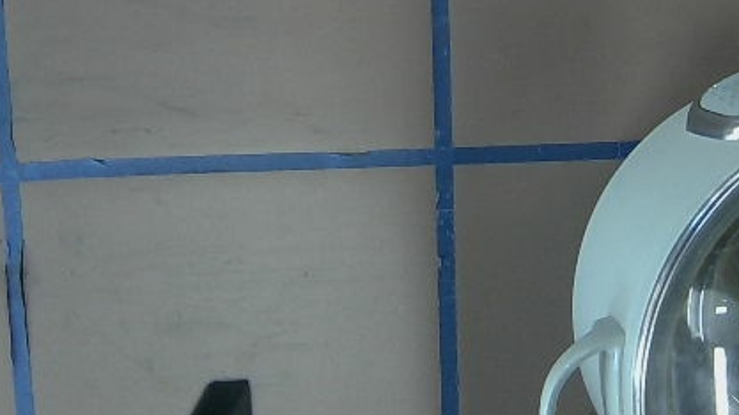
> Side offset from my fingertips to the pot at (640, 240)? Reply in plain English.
The side offset from the fingertips to the pot at (640, 240) works out to 3.0 in right.
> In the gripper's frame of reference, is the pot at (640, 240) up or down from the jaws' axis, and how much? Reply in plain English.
For the arm to point straight at the pot at (640, 240), its up/down shift in the end effector's frame is 0.9 in down.
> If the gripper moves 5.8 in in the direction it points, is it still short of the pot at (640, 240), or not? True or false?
true
